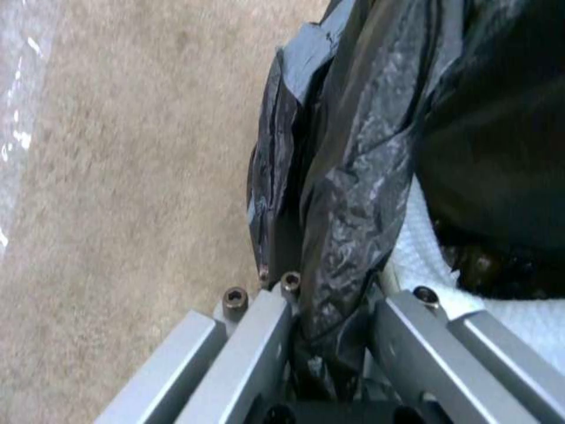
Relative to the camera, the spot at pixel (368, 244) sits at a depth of 8.4 centimetres.
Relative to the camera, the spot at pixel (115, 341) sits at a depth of 31.6 centimetres.
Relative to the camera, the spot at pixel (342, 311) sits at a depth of 8.6 centimetres.
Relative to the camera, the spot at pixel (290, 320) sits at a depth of 9.2 centimetres.
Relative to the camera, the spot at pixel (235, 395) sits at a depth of 6.4 centimetres.
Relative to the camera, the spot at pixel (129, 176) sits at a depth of 31.3 centimetres.
